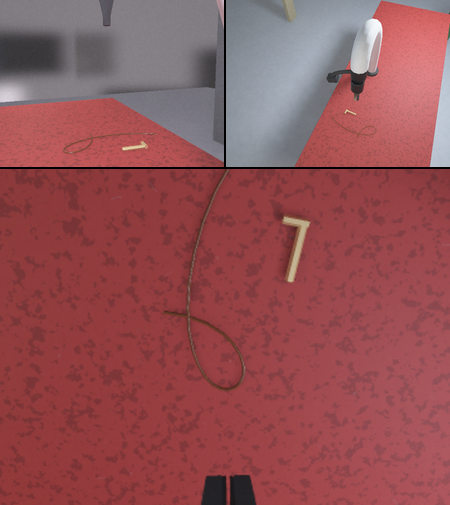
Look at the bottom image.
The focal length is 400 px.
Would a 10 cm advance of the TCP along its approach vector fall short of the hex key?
Yes.
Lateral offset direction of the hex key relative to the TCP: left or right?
Right.
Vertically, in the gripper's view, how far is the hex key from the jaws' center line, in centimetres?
4.8 cm up.
